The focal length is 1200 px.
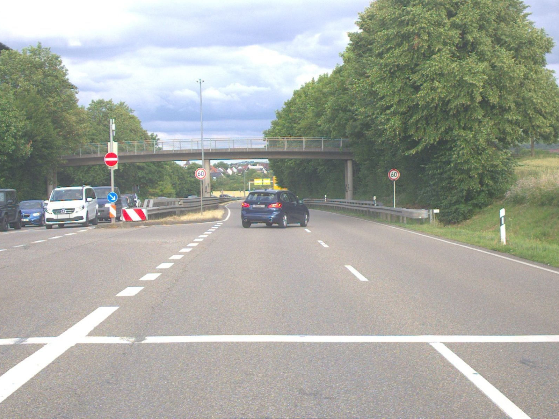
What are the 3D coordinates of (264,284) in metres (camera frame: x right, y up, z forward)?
(-0.24, -1.19, 19.06)

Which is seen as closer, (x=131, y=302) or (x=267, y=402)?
(x=267, y=402)

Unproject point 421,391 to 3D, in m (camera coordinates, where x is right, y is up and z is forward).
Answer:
(1.05, -1.34, 8.88)

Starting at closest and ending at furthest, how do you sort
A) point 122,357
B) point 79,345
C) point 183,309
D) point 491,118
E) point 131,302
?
point 122,357 < point 79,345 < point 183,309 < point 131,302 < point 491,118

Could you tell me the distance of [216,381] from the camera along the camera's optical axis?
368 inches

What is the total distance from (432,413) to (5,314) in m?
8.06

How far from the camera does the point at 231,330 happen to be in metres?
12.8

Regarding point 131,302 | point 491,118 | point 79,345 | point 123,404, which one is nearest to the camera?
point 123,404

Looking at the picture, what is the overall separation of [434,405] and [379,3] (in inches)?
2203

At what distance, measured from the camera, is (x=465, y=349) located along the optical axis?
1137 cm

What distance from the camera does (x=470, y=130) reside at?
5281 centimetres

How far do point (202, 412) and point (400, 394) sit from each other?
1592 millimetres

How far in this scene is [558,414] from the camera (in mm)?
8153

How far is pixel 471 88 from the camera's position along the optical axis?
52.7 meters

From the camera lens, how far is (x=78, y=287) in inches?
729

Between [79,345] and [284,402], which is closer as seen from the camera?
[284,402]

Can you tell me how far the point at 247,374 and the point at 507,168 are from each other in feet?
146

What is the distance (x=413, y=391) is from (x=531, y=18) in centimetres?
4953

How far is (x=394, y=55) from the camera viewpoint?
55.0 m

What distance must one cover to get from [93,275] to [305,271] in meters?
3.86

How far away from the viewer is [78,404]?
836 centimetres

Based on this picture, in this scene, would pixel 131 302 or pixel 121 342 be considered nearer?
pixel 121 342

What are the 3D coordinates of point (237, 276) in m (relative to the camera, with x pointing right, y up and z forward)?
(-0.73, -1.16, 20.73)
